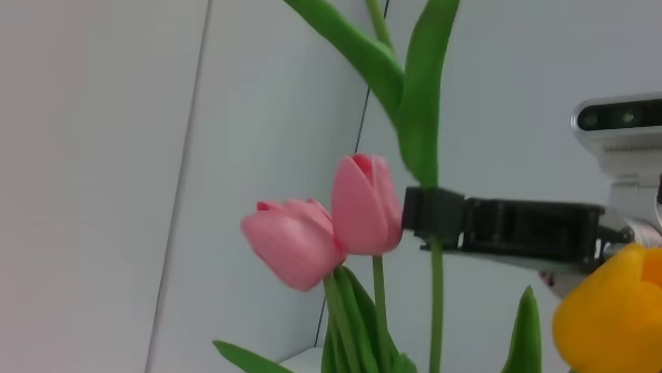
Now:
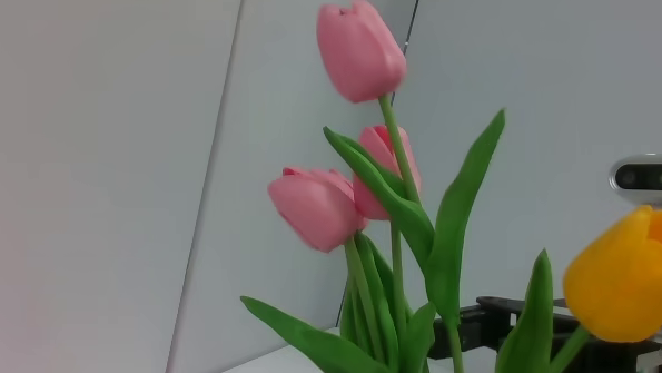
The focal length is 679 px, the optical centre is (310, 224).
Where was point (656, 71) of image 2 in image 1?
[626, 82]
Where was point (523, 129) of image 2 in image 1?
[496, 143]
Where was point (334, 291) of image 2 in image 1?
[312, 311]
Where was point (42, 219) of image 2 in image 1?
[0, 258]
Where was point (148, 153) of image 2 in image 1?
[113, 182]
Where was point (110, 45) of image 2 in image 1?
[68, 73]
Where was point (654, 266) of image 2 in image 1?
[651, 311]
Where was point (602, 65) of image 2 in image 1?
[572, 76]
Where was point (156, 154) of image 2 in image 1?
[121, 183]
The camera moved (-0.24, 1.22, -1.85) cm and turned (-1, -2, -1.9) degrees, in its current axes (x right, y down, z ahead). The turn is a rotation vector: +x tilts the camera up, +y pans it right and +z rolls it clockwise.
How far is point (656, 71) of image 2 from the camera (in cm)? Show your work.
Match in image 1: (626, 82)
Lens distortion: small
Without the rotation = (626, 82) rotated by (1, 2, 1.9) degrees = (661, 78)
Parallax in y = 78 - 71 = 7 px, too small to triangulate
Depth by eye ≈ 88.1 cm
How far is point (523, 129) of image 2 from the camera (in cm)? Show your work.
Match in image 1: (496, 143)
Lens distortion: small
Without the rotation = (496, 143) rotated by (1, 2, 1.9) degrees = (525, 137)
Parallax in y = 137 - 129 = 8 px, too small to triangulate
Depth by eye ≈ 97.7 cm
